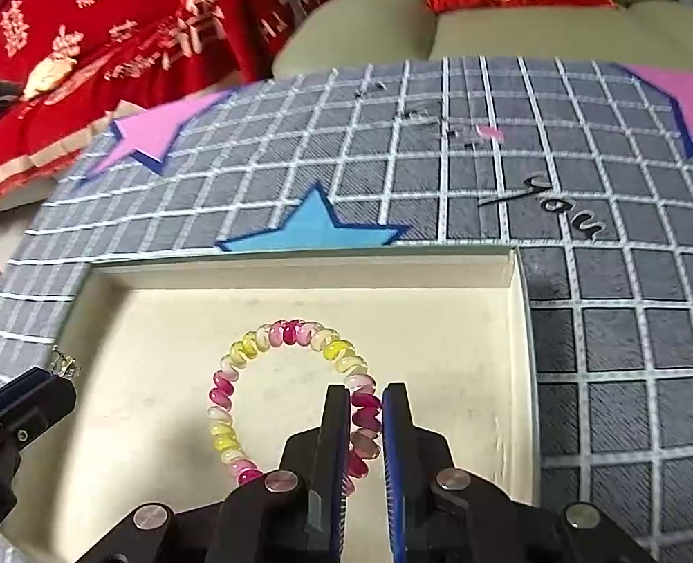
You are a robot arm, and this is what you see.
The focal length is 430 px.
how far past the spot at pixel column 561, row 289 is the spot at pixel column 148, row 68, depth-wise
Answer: About 65.9 cm further away.
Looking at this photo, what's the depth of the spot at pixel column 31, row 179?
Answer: Maybe 118.3 cm.
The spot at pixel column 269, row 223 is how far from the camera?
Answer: Estimated at 30.2 cm.
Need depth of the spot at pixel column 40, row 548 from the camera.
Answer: Roughly 18.4 cm from the viewpoint.
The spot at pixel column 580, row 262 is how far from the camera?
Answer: Depth: 22.4 cm.
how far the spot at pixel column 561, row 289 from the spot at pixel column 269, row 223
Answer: Roughly 20.0 cm in a straight line.
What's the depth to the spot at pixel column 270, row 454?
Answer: Approximately 19.9 cm.
